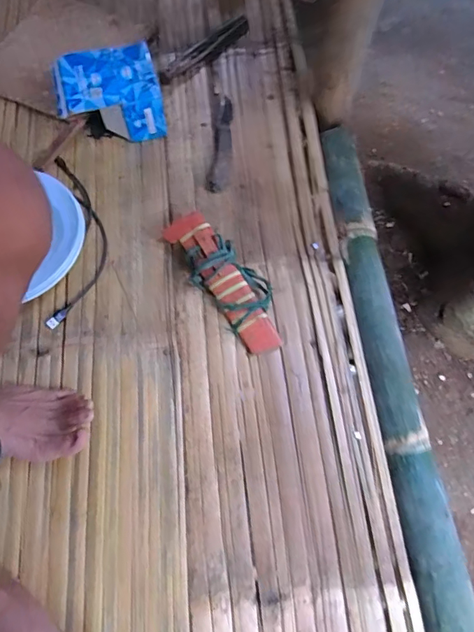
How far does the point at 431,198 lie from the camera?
137.5 centimetres

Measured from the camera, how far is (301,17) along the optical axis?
5.774 feet

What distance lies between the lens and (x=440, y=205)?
135.1cm

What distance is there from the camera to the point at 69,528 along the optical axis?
53.0 centimetres

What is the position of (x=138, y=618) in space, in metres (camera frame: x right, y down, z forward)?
(-0.109, 0.337, 0.489)

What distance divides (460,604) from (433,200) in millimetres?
1157

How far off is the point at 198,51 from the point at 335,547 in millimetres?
859

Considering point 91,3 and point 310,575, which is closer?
point 310,575

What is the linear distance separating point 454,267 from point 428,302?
0.144m

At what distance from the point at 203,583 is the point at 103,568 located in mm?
118

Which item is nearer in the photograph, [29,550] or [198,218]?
[29,550]

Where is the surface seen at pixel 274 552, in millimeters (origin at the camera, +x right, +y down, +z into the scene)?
(44, 281, 520)

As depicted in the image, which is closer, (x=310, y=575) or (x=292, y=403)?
(x=310, y=575)

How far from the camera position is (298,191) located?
716 millimetres

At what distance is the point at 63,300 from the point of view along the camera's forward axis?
0.629 metres

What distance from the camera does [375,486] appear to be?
0.545m

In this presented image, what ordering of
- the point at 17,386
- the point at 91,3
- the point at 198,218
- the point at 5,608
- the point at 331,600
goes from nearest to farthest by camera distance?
the point at 5,608
the point at 331,600
the point at 17,386
the point at 198,218
the point at 91,3

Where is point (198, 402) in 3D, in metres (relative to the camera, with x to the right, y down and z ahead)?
(-0.052, 0.115, 0.586)

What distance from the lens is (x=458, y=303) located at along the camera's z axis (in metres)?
1.251

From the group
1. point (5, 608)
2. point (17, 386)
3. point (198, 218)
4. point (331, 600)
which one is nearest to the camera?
point (5, 608)

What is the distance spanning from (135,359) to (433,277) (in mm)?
1201

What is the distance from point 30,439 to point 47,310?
0.191 metres

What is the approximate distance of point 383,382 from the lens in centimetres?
60.6
